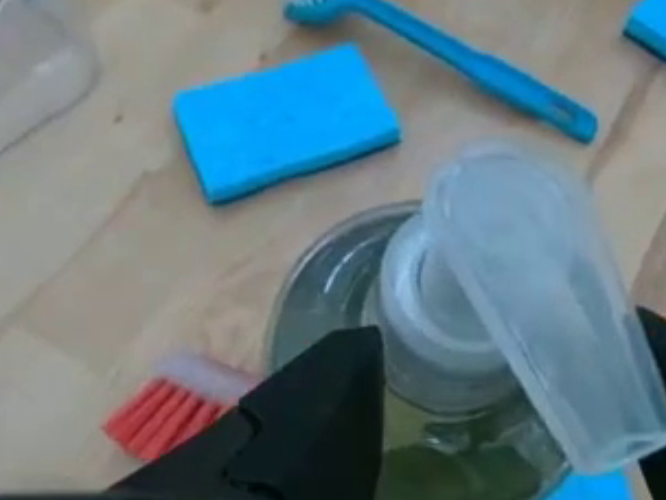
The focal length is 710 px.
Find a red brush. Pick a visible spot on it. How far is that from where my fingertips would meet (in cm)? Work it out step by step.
Where the fingertips would meet: at (494, 335), depth ≈ 11.0 cm
Red brush: at (196, 389), depth ≈ 28.0 cm
Ahead = object depth − fingertip depth = 28.0 − 11.0 = 17.0 cm
Right of the fingertips ≈ -10.2 cm
Down from the fingertips ≈ 5.1 cm
Straight-line distance = √(ahead² + right² + down²) = √(17.0² + (-10.2)² + 5.1²) = 20.5 cm
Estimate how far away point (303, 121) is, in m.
0.364
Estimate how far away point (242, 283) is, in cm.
33.3
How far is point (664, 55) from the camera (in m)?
0.436
